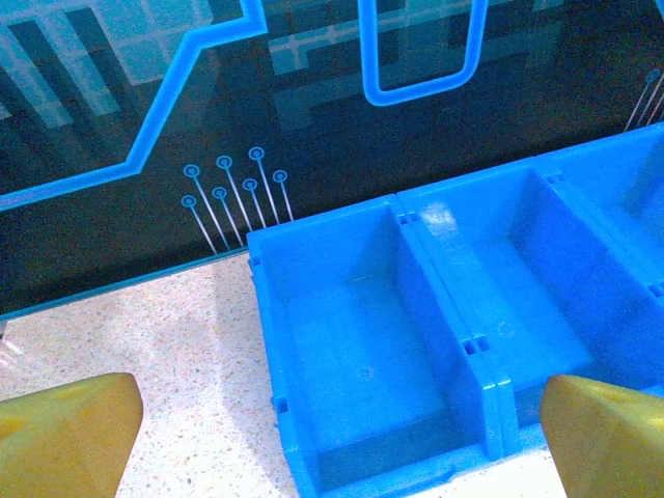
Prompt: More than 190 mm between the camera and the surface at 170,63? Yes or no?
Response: yes

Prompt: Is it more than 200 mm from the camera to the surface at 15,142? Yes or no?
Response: yes

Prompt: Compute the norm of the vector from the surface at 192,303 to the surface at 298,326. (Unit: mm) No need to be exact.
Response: 137 mm

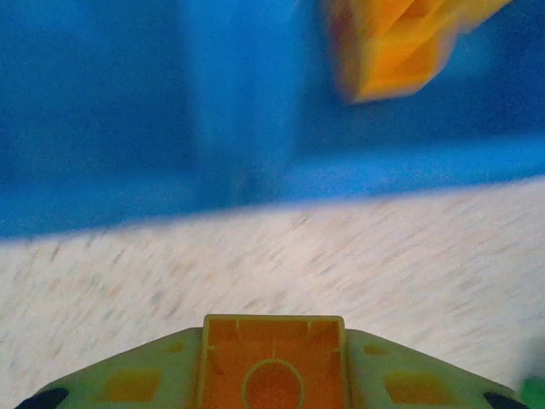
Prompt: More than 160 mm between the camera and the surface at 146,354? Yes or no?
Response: no

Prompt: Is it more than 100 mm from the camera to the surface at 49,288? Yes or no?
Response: yes

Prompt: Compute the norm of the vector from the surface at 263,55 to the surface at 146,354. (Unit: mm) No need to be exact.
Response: 64 mm

